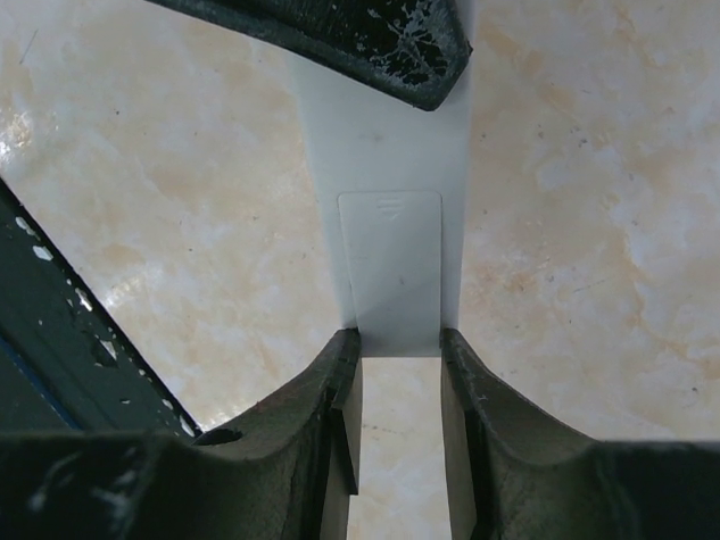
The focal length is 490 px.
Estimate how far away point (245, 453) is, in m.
0.06
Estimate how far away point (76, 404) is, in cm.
29.2
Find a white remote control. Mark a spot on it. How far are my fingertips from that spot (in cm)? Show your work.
Where the fingertips would meet: pixel (401, 338), depth ≈ 14.9 cm
White remote control: pixel (392, 250), depth ≈ 12.3 cm
Forward = object depth − fingertip depth = 12.3 − 14.9 = -2.6 cm
Right of the fingertips ≈ -0.1 cm
Down from the fingertips ≈ -2.5 cm
Distance = √(forward² + right² + down²) = √((-2.6)² + (-0.1)² + (-2.5)²) = 3.6 cm
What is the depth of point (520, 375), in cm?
26.5
